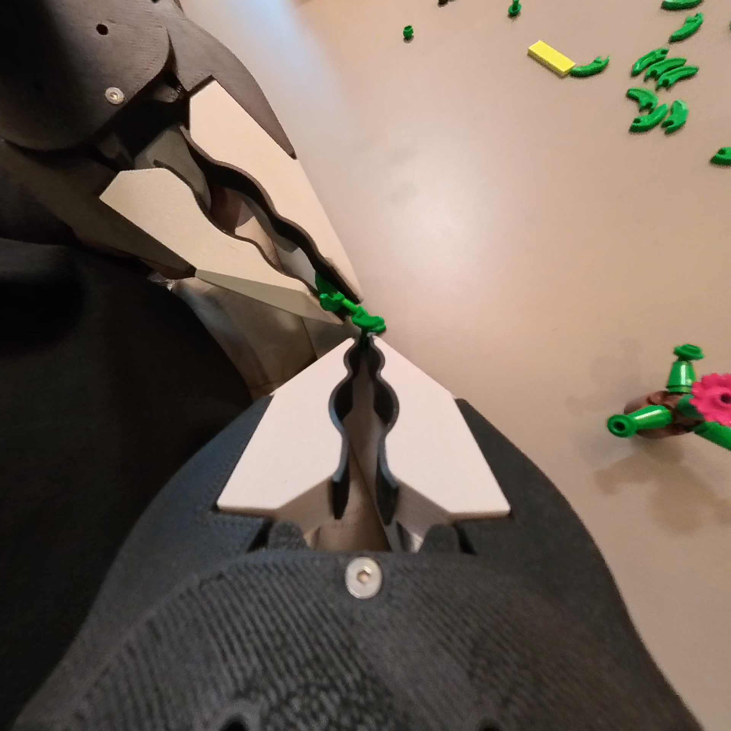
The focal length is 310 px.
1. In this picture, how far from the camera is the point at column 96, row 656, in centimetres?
4.5 cm
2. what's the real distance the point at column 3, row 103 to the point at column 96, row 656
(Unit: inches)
6.5 in
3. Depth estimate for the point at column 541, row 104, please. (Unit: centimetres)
17.7 cm
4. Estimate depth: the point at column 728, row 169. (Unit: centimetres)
14.0 cm
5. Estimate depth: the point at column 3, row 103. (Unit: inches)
4.0 in
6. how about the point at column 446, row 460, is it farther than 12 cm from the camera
nope
